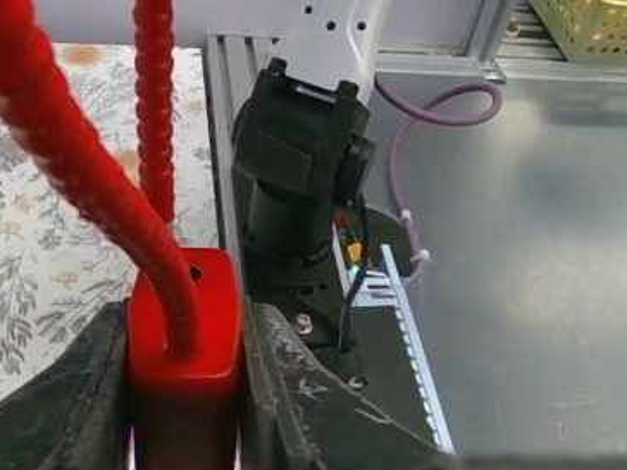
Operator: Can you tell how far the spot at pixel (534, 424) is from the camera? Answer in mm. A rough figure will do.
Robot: 500 mm
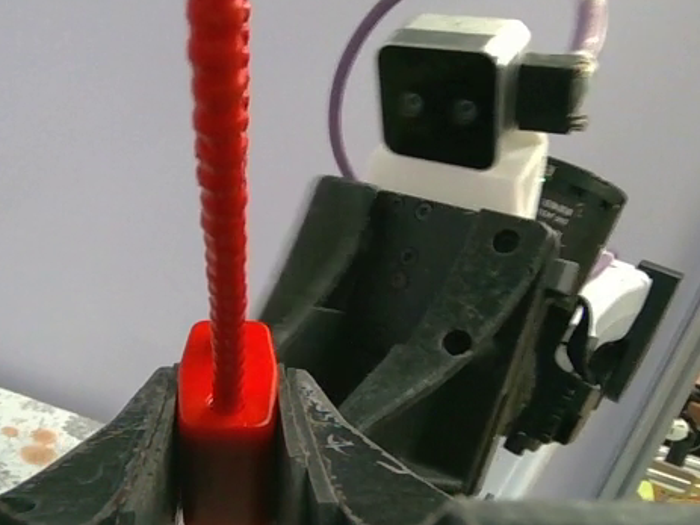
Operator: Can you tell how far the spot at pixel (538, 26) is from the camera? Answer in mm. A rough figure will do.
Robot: 709 mm
